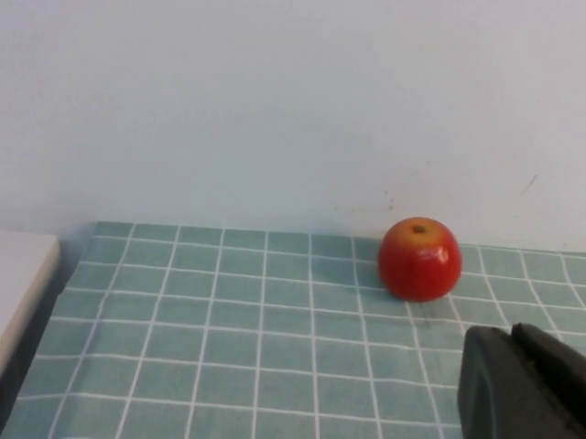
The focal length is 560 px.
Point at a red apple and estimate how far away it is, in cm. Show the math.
Location: (419, 259)
Opposite edges: (420, 218), (420, 302)
Apparent size = 302 - 218 = 84 px
Physical size ≈ 7.9 cm
Distance = focal length × physical size / apparent size = 560 × 7.9 / 84 = 52.7 cm
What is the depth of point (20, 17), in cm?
47.8
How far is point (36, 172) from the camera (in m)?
0.560
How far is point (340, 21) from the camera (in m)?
0.491
